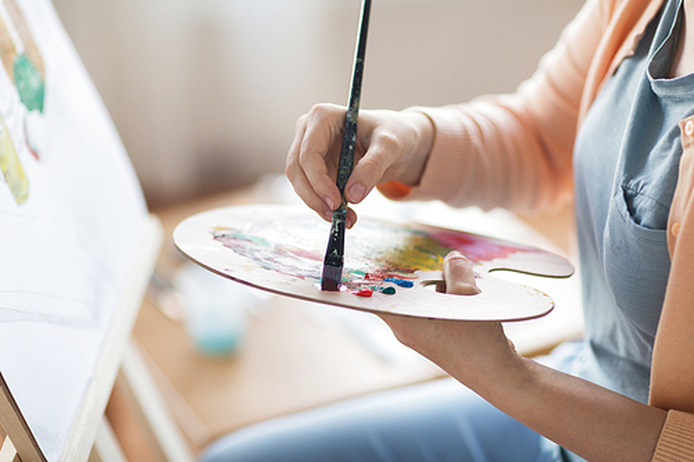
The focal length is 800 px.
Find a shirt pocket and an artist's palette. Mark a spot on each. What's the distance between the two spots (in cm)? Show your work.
Shirt pocket: pixel (636, 258), depth ≈ 69.7 cm
Artist's palette: pixel (365, 261), depth ≈ 71.1 cm
Gap across the image ≈ 23.5 cm
Depth gap = 71.1 − 69.7 = 1.4 cm
Distance = √(gap across the image² + depth gap²) = √(23.5² + 1.4²) = 23.5 cm
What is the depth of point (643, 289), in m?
0.698
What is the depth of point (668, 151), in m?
0.689
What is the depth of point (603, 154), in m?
0.778
